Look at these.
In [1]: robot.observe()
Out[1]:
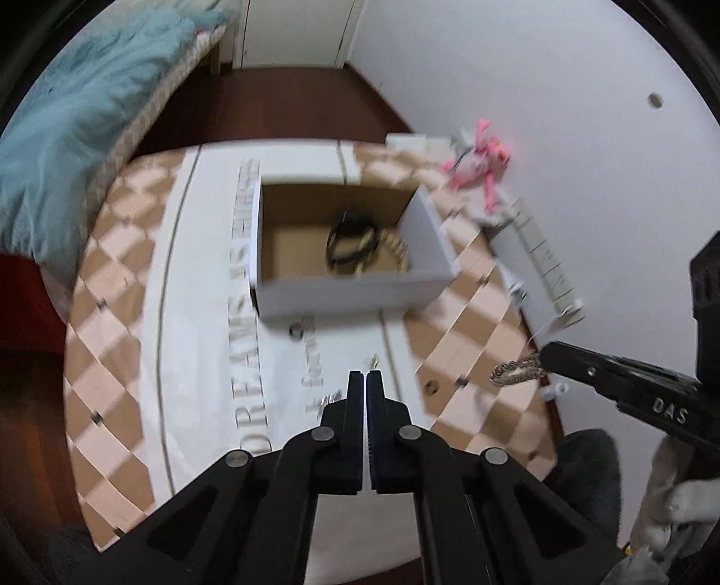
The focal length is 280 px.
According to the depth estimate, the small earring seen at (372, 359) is 26.2cm from the camera.
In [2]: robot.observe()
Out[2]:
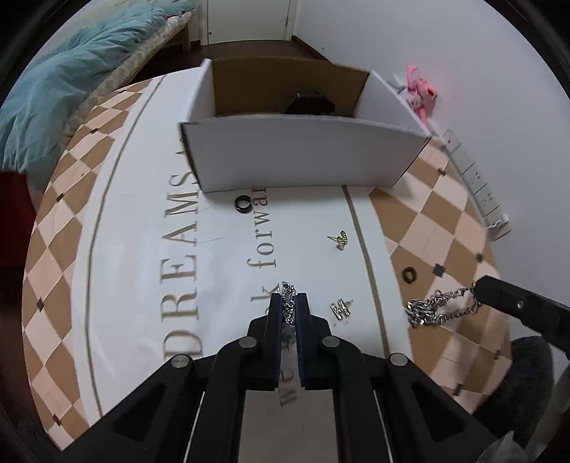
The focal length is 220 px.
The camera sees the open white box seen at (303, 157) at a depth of 14.4cm.
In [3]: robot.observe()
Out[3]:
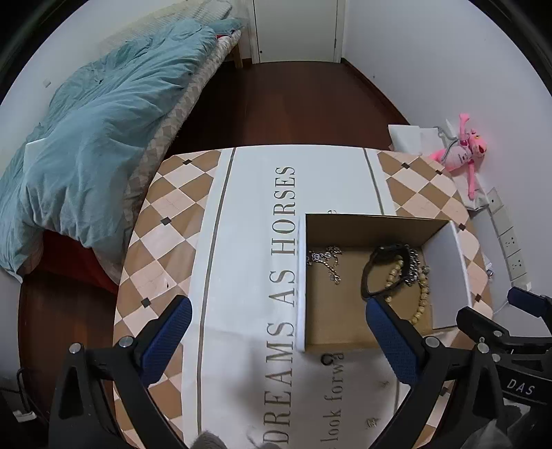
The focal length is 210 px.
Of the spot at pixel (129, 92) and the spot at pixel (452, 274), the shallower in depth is the spot at pixel (452, 274).
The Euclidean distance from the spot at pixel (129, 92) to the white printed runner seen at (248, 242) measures 42.7cm.
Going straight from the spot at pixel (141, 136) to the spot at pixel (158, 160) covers 8.1cm.
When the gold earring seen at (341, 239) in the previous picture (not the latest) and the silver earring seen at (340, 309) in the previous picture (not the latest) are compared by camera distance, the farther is the gold earring.
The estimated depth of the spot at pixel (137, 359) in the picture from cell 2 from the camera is 10.7cm.
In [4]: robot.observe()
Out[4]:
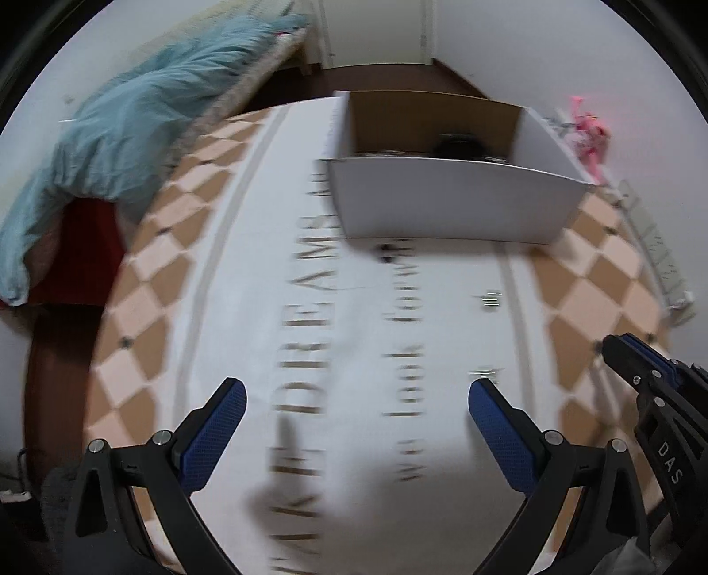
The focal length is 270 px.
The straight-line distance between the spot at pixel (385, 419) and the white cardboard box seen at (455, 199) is 13.7cm.
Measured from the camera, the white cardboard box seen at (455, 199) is 15.2cm away.
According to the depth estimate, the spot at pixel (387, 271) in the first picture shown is 30.9cm from the camera.
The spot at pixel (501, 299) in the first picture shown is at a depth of 34.0cm.
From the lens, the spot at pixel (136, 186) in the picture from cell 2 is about 15.9cm away.
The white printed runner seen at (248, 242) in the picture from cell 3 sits 25.7cm from the camera.
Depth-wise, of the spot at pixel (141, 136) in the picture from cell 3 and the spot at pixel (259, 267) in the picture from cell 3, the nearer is the spot at pixel (259, 267) in the picture from cell 3.
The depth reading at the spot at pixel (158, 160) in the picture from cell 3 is 40.8cm.
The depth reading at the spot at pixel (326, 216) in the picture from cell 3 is 19.0cm.
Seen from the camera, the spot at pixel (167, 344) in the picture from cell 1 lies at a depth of 21.1cm.
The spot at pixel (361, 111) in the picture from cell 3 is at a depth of 114.3cm.
